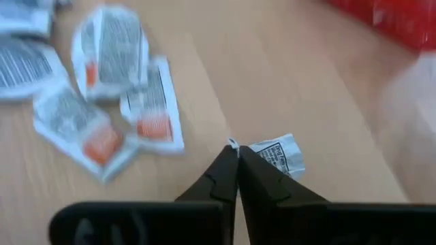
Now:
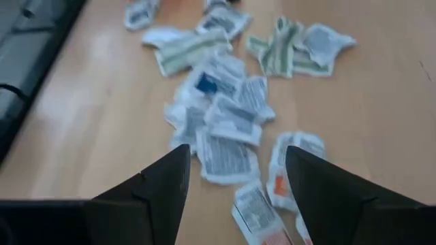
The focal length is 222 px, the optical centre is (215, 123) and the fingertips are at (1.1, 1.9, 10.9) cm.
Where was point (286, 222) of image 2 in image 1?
[110, 114]
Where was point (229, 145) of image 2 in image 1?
[7, 45]
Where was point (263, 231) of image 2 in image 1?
[83, 131]
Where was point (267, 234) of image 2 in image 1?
[89, 133]
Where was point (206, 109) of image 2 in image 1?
out of view
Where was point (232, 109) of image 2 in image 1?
out of view
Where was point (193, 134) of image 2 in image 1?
out of view
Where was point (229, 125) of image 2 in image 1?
out of view
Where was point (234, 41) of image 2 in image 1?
out of view
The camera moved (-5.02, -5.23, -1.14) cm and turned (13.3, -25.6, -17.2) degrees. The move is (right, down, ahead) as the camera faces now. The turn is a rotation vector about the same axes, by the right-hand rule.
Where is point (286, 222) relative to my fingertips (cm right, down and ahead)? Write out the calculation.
Match in image 1: (110, 114)
Lens distortion: small
With the camera's turn undone = (110, 114) rotated by (-13.3, 25.6, 17.2) degrees = (214, 151)
Disparity in x = 214 − 286 = -72 px
Pixels from centre = 214 − 215 = -1 px
Depth = (focal length × move right − pixels from centre × move ahead) ÷ disparity = (222 × (-5.02) − (-1) × (-1.14)) ÷ (-72) = (-1114.44 − 1.14) ÷ (-72) = -1115.58 ÷ (-72) = 15.5 cm
Right of the camera = (x − centre x) × depth ÷ focal length = (286 − 215) × 15.5 ÷ 222 = 5.0 cm
Down from the camera = (y − centre y) × depth ÷ focal length = (222 − 123) × 15.5 ÷ 222 = 6.9 cm
Offset = (right, down, depth) − fingertips = (5.0, 6.9, 15.5) − (1.1, 1.9, 10.9) = (3.9, 5.0, 4.6) cm
Would the fingertips close on that exact spot? no
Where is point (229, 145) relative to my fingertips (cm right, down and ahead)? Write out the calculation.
Match in image 1: (7, 45)
Lens distortion: small
With the camera's turn undone = (7, 45) rotated by (-13.3, 25.6, 17.2) degrees = (166, 80)
Disparity in y = 80 − 145 = -65 px
Pixels from centre = 80 − 123 = -43 px
Depth = (focal length × move down − pixels from centre × move ahead) ÷ disparity = (222 × (-5.23) − (-43) × (-1.14)) ÷ (-65) = (-1161.06 − 49.02) ÷ (-65) = -1210.08 ÷ (-65) = 18.6 cm
Right of the camera = (x − centre x) × depth ÷ focal length = (229 − 215) × 18.6 ÷ 222 = 1.2 cm
Down from the camera = (y − centre y) × depth ÷ focal length = (145 − 123) × 18.6 ÷ 222 = 1.8 cm
Offset = (right, down, depth) − fingertips = (1.2, 1.8, 18.6) − (1.1, 1.9, 10.9) = (0.1, -0.1, 7.7) cm
Would the fingertips close on that exact spot? no
